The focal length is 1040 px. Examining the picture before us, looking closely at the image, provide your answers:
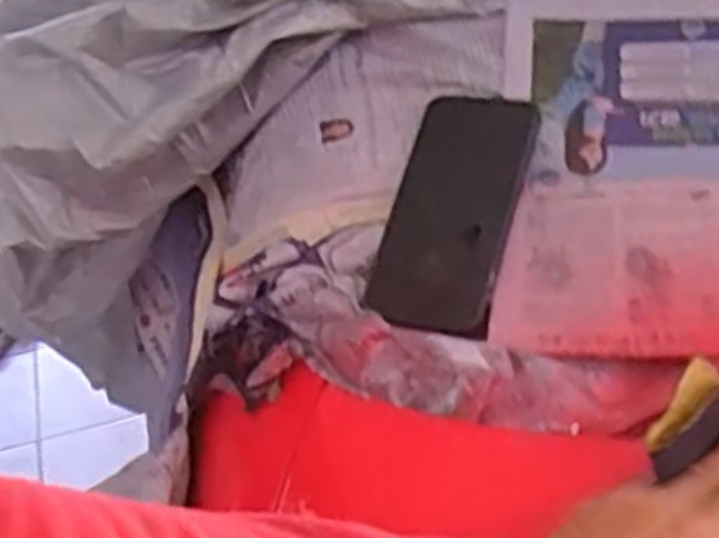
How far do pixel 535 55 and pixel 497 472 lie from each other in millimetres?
304

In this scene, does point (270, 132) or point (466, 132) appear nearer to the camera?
point (466, 132)

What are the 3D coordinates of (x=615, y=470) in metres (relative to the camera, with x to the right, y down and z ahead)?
(0.135, 0.106, 0.551)

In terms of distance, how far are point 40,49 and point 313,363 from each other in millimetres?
334

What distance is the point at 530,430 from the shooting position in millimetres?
580

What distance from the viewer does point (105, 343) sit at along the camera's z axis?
1.238 meters

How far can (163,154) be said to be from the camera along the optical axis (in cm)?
75.2

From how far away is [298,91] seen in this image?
0.749 meters

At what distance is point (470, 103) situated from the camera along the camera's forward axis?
708mm

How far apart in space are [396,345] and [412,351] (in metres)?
0.011

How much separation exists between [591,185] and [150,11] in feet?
1.071

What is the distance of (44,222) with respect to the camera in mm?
796

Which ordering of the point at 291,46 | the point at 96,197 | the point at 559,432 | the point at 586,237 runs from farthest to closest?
the point at 96,197 → the point at 291,46 → the point at 586,237 → the point at 559,432

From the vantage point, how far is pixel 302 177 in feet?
2.419

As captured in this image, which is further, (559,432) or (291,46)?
(291,46)

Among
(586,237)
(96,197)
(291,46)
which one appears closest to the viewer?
(586,237)

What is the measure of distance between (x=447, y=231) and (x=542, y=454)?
169 millimetres

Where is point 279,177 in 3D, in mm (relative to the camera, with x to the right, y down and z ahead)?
(-58, -66, 750)

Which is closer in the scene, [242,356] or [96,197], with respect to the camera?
[242,356]

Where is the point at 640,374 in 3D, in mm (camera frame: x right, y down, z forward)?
(161, 61, 596)

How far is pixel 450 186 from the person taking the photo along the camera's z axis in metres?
0.690

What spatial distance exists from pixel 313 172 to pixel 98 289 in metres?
0.240

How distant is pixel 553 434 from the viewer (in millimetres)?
574
